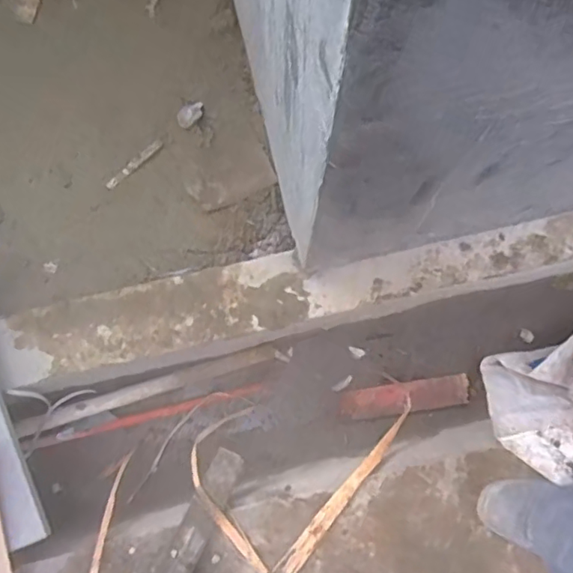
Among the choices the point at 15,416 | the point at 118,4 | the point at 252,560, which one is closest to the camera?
the point at 252,560

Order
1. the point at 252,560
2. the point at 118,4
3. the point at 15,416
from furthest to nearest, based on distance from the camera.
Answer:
the point at 118,4
the point at 15,416
the point at 252,560

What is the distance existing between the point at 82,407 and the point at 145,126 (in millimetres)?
595

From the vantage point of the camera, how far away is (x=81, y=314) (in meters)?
1.03

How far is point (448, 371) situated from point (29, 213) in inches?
36.84

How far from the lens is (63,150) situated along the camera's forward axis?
1.15 meters

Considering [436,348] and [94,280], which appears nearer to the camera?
[94,280]

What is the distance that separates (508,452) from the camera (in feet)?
3.35

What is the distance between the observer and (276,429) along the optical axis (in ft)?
3.99

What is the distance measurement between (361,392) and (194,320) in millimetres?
419

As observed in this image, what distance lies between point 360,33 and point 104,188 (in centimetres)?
86.3

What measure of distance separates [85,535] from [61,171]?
70.7 centimetres

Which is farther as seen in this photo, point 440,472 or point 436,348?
point 436,348

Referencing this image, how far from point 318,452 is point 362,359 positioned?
0.22 meters

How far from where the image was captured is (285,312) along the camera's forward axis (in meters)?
1.03

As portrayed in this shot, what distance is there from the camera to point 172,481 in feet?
3.96

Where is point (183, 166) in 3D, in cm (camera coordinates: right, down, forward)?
(-20.9, -24.2, 112.6)

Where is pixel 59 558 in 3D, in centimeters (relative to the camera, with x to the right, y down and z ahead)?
(-40.8, 48.9, 100.0)

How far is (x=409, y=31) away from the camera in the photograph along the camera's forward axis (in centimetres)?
36.9

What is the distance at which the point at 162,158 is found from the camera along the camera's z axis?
112.8 cm

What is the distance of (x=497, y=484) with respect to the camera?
966 millimetres

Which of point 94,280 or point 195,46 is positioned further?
point 195,46

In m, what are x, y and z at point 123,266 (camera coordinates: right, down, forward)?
(-0.314, -0.039, 1.072)
